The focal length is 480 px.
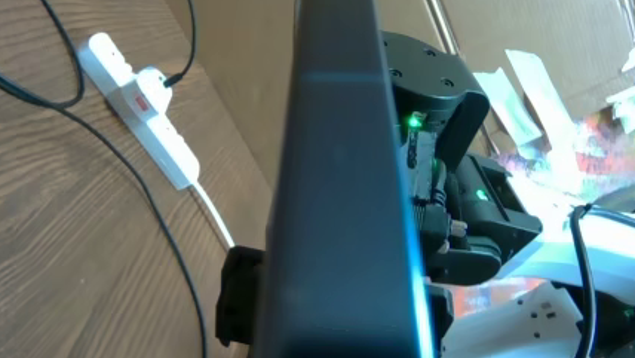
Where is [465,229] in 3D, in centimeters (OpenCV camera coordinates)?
(8.2, 2.8, 27.1)

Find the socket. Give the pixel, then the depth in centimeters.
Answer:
[143, 103], 54.2 centimeters

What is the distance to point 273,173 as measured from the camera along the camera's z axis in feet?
3.254

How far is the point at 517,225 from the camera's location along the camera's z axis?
0.936 ft

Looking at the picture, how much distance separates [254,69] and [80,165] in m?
0.521

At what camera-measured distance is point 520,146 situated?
957 mm

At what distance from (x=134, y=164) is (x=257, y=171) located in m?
0.425

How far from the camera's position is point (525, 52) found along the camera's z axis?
900 mm

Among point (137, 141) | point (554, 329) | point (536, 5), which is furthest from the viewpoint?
point (536, 5)

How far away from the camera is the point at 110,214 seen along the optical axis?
0.465 m

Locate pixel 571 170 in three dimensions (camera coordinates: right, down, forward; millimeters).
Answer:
(506, -17, 974)

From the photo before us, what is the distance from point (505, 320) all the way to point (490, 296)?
0.645m

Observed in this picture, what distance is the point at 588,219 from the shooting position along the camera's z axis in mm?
343

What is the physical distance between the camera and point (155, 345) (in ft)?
1.450

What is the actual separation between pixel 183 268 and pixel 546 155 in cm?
75.0

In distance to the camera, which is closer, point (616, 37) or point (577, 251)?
point (577, 251)

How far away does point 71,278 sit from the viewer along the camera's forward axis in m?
0.380

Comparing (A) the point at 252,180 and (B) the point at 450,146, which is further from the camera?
(A) the point at 252,180
